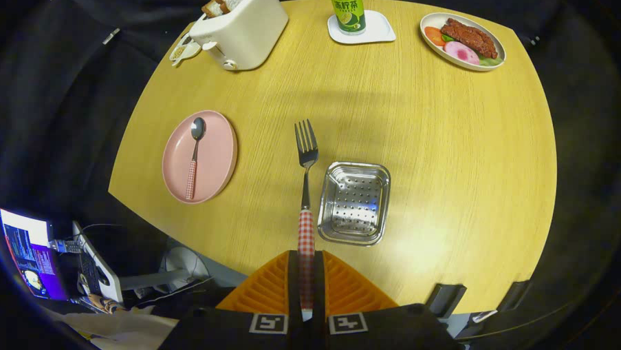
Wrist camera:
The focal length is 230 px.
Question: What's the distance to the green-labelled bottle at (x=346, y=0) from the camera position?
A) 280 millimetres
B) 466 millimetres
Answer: A) 280 millimetres

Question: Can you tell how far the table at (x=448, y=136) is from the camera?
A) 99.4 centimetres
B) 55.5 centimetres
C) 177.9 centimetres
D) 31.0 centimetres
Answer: D) 31.0 centimetres

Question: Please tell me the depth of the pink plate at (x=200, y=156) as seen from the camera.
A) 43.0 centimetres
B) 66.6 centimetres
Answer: A) 43.0 centimetres

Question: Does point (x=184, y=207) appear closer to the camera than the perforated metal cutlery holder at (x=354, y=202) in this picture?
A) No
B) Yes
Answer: A) No

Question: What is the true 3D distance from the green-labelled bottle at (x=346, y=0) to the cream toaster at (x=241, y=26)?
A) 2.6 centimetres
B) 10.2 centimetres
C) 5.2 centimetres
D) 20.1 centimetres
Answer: D) 20.1 centimetres

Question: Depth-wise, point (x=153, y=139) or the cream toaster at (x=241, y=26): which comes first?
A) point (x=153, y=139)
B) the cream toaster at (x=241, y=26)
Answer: B) the cream toaster at (x=241, y=26)

